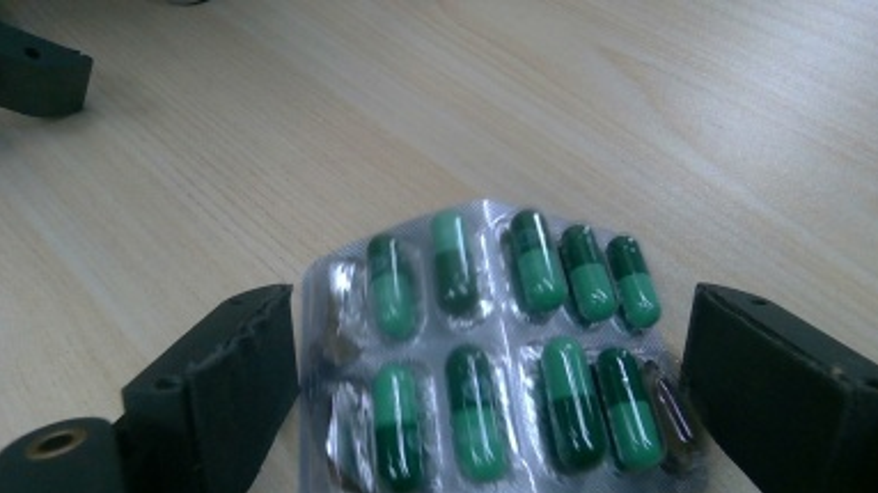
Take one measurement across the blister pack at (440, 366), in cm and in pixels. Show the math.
Actual size ≈ 6.9 cm
Edge pixels: (301, 385), (657, 337)
Size in the image = sqrt((657 - 301)^2 + (385 - 337)^2) = 359 px
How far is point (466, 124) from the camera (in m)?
0.14
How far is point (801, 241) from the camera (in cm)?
11.8
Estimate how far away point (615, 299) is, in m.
0.10
